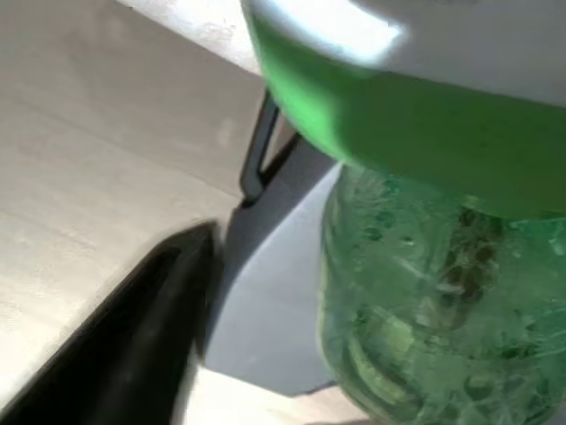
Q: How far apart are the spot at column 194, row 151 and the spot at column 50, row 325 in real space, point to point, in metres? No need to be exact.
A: My estimate is 0.48 m.
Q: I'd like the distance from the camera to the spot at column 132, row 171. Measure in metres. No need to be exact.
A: Maybe 1.15 m.
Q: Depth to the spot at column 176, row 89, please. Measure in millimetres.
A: The depth is 1052 mm.
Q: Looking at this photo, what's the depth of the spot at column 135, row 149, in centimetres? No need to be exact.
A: About 112 cm.
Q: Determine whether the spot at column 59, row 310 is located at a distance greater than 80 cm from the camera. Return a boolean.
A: true
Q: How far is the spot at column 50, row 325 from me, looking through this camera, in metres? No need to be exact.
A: Its depth is about 1.38 m.
